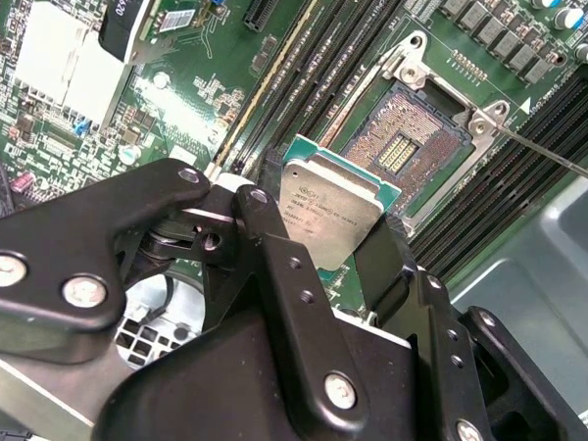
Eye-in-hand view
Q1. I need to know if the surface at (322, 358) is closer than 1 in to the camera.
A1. No

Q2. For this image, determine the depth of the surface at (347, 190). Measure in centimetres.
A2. 14.6 cm

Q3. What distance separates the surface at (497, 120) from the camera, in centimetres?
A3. 19.4 cm

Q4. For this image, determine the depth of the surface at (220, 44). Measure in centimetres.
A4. 18.3 cm

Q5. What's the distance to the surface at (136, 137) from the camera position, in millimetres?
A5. 205 mm

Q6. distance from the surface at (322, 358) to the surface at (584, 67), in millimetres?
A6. 196 mm

